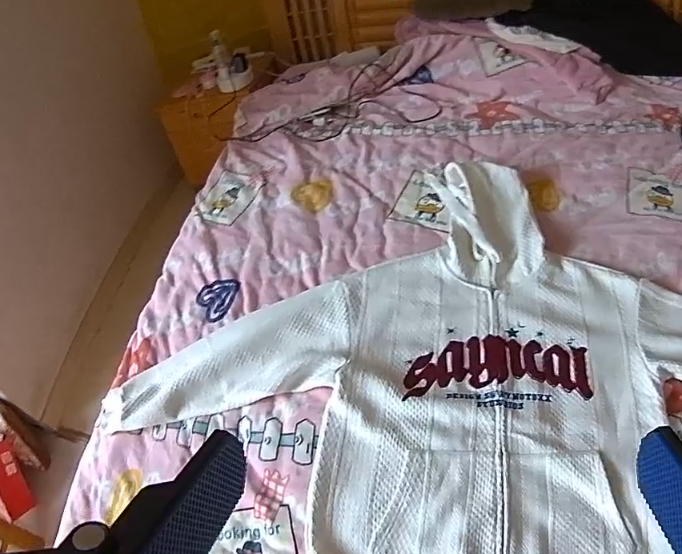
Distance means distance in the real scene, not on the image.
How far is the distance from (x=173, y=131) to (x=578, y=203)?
1.545m

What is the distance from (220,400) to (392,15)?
1451 millimetres

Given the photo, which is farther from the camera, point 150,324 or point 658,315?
point 150,324

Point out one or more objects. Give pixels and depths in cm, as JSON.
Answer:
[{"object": "spread white hoodie", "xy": [497, 454], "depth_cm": 69.1}]

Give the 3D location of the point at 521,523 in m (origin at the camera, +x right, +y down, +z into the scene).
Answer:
(0.247, 0.359, 0.611)

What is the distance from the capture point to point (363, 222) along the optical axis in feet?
3.665

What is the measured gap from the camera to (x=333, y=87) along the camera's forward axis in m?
1.424

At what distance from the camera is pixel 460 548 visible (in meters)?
0.607

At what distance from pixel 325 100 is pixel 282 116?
13.6 centimetres

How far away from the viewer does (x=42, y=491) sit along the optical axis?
4.480 feet

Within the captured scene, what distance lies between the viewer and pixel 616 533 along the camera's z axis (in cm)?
56.0

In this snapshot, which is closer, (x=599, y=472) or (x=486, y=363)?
(x=599, y=472)

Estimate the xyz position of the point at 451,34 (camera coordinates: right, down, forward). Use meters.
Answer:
(0.326, -0.781, 1.416)

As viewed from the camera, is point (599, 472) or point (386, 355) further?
point (386, 355)

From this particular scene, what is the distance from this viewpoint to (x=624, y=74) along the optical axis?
129.0 cm

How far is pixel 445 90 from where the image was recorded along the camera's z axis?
1.409 m

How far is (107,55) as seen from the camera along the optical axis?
169.8 cm

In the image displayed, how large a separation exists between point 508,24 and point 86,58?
5.054ft
